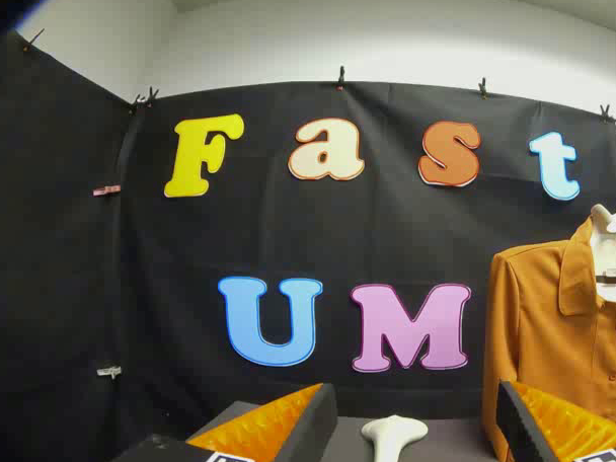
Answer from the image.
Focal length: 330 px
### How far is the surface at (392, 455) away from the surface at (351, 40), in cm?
144.6 cm

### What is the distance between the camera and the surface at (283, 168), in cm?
Depth: 104.1 cm.

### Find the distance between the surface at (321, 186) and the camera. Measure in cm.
101.7 cm from the camera.

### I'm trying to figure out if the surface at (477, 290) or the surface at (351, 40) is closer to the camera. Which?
The surface at (477, 290) is nearer the lens.

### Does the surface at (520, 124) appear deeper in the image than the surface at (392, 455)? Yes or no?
Yes.

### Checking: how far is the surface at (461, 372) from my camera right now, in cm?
87.0 cm or so.

